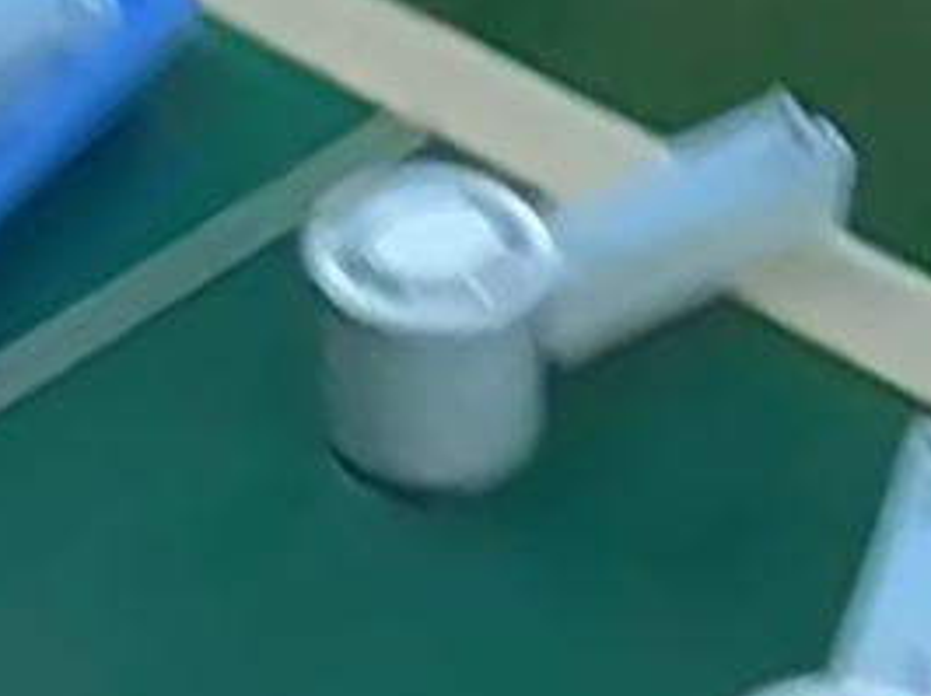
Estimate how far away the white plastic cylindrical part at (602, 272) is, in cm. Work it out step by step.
Endpoints: (301, 269), (858, 165)
Actual size ~ 14.5 cm
Apparent size = sqrt((858 - 301)**2 + (269 - 165)**2) = 567 px
Focal length ~ 2390 px
Distance from the camera = focal length * actual size / apparent size = 2390 * 14.5 / 567 = 61.1 cm
